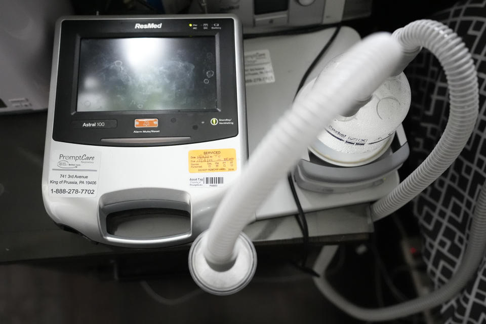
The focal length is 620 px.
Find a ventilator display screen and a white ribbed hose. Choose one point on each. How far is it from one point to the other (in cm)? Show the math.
Ventilator display screen: at (147, 74), depth ≈ 70.5 cm
White ribbed hose: at (297, 138), depth ≈ 47.3 cm
Offset across the image ≈ 17.2 cm
Depth offset = 70.5 - 47.3 = 23.2 cm
Distance = √(offset across the image² + depth offset²) = √(17.2² + 23.2²) = 28.9 cm
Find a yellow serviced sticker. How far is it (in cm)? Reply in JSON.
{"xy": [212, 160], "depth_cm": 66.9}
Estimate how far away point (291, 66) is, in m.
0.786
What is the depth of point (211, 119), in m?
0.684
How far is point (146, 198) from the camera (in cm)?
67.0
